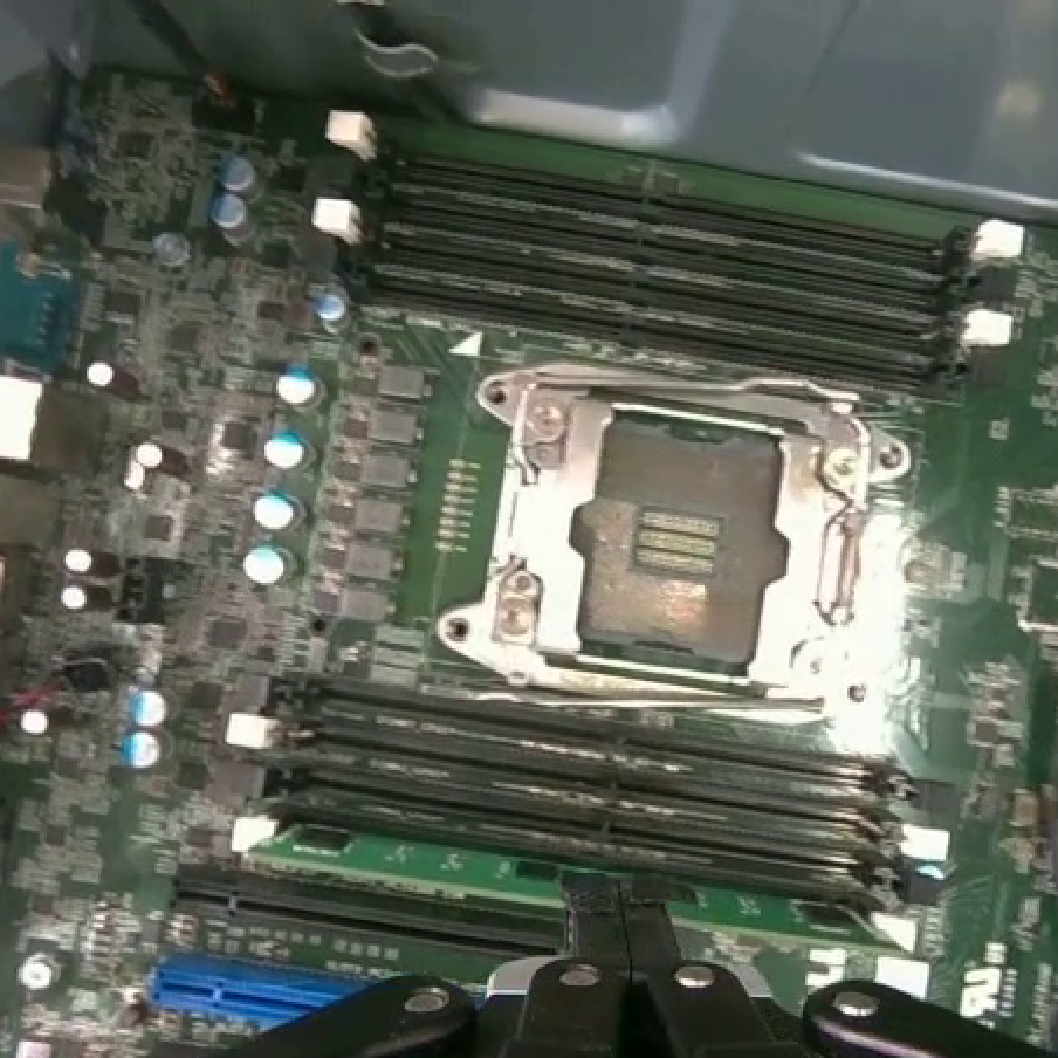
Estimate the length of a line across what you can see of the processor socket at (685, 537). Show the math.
Actual size ≈ 8.6 cm
Opposite edges: (496, 522), (862, 552)
Apparent size = √((862 - 496)² + (552 - 522)²) = 367 px
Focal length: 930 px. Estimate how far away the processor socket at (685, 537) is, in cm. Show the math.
Depth = focal length · actual size / apparent size = 930 · 8.6 / 367 = 21.8 cm
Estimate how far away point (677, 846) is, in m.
0.213
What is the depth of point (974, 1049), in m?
0.093
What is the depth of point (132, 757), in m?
0.206
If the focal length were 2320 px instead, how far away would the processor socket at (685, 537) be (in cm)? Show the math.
Depth = focal length · actual size / apparent size = 2320 · 8.6 / 367 = 54.4 cm
